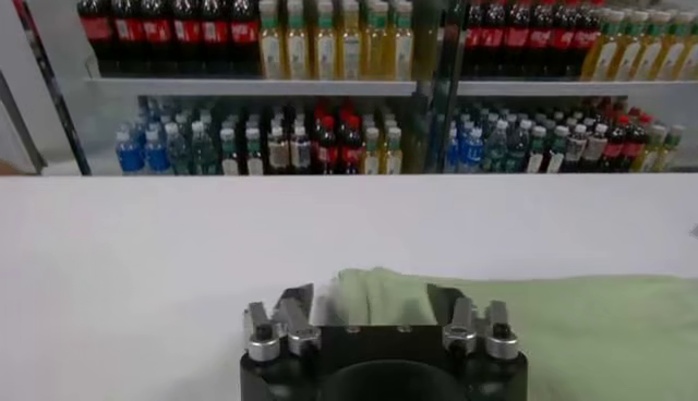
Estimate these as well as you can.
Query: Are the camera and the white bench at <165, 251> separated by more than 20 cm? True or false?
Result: True
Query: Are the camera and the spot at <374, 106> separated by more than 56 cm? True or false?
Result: True
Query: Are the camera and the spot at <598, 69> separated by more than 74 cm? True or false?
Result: True
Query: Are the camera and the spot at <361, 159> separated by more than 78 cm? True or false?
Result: True
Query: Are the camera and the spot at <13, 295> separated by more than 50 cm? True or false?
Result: False
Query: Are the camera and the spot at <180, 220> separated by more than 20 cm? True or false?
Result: True
